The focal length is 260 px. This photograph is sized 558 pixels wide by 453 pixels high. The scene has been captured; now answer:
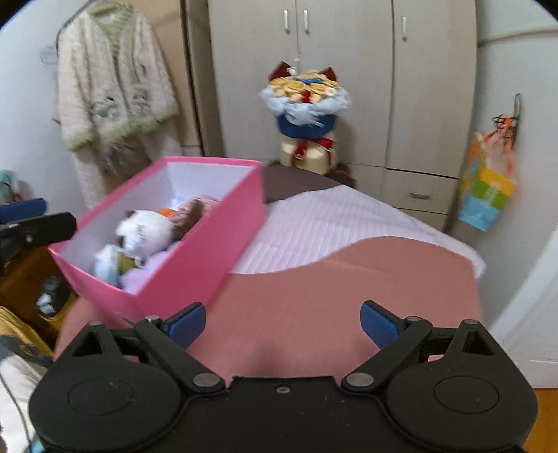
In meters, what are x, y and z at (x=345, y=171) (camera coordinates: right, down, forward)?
(0.239, -0.283, 0.934)

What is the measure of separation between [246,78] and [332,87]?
1.308 ft

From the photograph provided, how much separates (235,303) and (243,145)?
2.932 ft

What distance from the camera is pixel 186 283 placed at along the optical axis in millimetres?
261

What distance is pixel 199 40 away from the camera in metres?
0.891

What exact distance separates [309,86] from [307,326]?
2.190ft

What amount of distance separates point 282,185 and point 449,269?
0.364 meters

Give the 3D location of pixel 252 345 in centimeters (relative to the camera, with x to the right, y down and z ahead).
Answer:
(-3.2, 10.9, 27.1)

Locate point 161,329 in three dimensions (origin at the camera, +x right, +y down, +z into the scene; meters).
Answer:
(-0.045, 0.031, 0.087)

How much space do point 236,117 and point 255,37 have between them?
35.5 centimetres

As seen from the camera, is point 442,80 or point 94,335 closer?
point 94,335

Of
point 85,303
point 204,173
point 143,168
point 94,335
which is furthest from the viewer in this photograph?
point 143,168

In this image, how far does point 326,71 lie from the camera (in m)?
0.690

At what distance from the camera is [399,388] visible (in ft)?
0.164

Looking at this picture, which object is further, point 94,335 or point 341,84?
point 341,84

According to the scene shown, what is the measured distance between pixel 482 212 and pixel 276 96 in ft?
2.231

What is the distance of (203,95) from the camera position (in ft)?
3.501

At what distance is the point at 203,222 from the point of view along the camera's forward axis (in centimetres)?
27.1

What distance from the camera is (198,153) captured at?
1243mm

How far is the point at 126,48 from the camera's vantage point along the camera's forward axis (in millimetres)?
700

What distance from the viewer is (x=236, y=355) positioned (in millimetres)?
261

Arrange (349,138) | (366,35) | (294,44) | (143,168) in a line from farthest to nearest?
(143,168)
(349,138)
(294,44)
(366,35)

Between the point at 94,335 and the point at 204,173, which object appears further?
the point at 204,173
